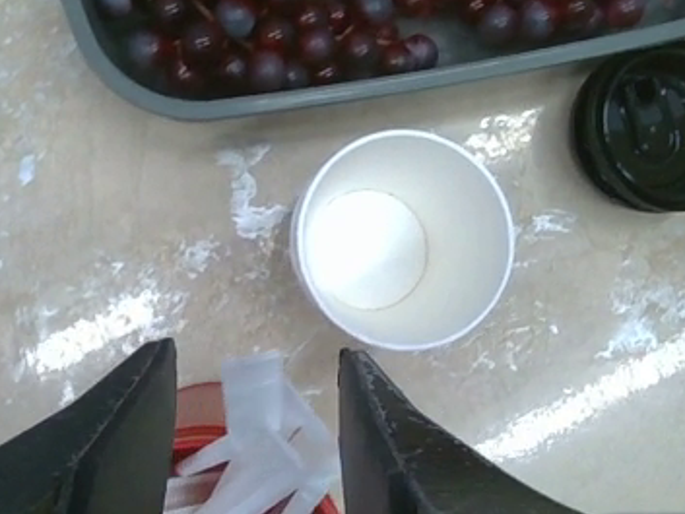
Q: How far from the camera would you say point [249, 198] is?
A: ~400 millimetres.
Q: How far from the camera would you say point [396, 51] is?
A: ~379 millimetres.
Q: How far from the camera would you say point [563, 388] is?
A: ~417 millimetres.
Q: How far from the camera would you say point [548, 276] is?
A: ~419 millimetres.
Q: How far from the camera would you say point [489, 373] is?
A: ~412 millimetres.
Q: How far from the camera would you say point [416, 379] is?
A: ~407 millimetres.
